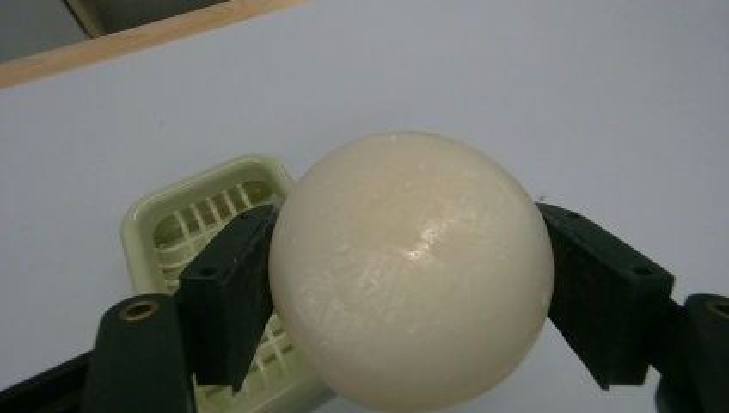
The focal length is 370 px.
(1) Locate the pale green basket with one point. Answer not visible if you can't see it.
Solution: (184, 221)
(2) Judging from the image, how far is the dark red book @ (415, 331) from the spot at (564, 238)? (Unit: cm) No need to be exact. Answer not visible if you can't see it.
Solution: not visible
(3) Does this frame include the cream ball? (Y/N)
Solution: Y
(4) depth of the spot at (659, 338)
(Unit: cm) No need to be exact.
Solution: 7
